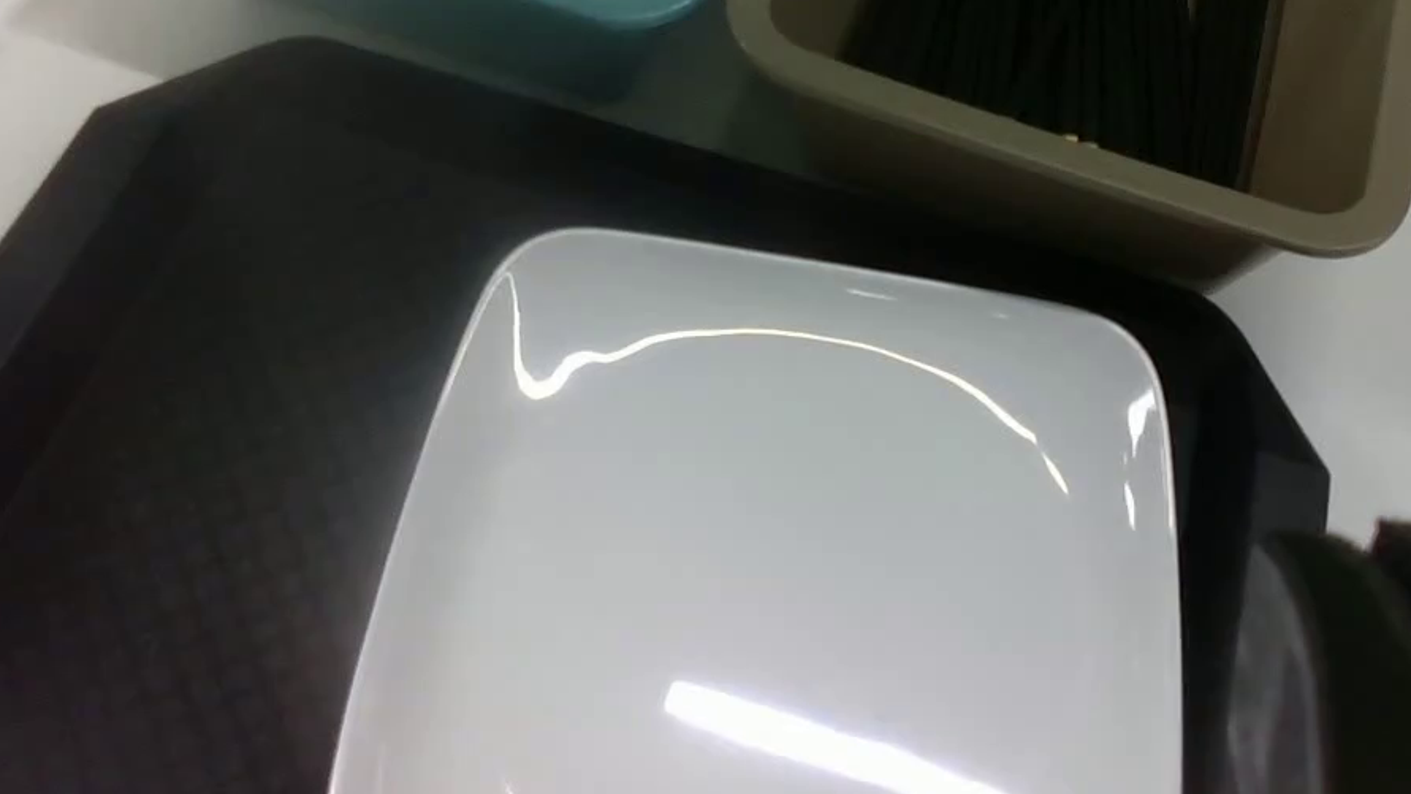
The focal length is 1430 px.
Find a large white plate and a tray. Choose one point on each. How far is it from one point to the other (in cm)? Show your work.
Large white plate: at (778, 582), depth ≈ 45.2 cm
Tray: at (94, 526), depth ≈ 43.8 cm
Difference across the image ≈ 20.8 cm
Depth difference = 45.2 − 43.8 = 1.4 cm
Distance = √(difference across the image² + depth difference²) = √(20.8² + 1.4²) = 20.8 cm
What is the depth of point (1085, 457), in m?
0.483
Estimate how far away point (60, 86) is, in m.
0.529
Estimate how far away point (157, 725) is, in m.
0.408
